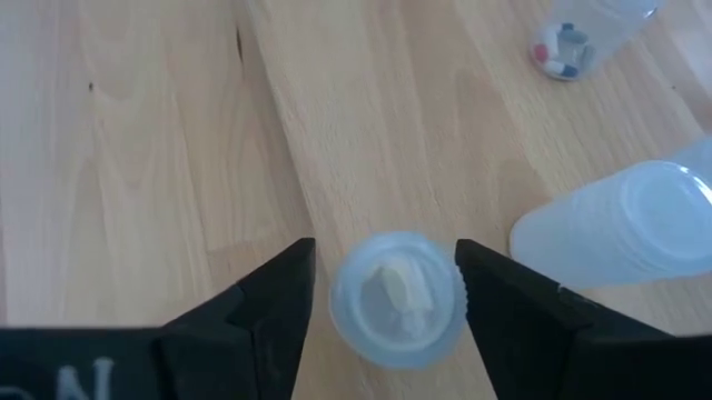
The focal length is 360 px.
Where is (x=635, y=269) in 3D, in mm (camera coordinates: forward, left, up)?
(101, -80, -20)

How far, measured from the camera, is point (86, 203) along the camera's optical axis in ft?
0.625

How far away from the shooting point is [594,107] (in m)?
0.175

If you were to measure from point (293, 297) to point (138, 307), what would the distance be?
0.138 metres

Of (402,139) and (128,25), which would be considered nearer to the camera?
(402,139)

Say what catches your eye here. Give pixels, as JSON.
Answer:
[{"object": "clear bottle", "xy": [397, 299]}]

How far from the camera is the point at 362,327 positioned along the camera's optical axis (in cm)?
9.6

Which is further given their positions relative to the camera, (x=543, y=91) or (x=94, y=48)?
(x=94, y=48)

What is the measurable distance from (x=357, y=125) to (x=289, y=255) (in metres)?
0.087

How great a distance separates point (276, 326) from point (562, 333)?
0.052 meters

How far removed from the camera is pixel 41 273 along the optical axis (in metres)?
0.179

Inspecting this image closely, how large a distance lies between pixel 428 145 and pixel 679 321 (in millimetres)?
124

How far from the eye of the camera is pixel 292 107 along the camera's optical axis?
16.6 cm

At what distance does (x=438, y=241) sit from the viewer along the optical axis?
150mm

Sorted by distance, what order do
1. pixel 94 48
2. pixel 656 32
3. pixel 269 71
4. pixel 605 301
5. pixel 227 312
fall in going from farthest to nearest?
pixel 656 32, pixel 94 48, pixel 269 71, pixel 605 301, pixel 227 312

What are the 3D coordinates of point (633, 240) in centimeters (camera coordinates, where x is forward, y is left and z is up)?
(9.6, -7.5, -1.1)

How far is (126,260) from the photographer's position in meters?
0.183

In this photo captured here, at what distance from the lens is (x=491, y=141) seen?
0.544ft
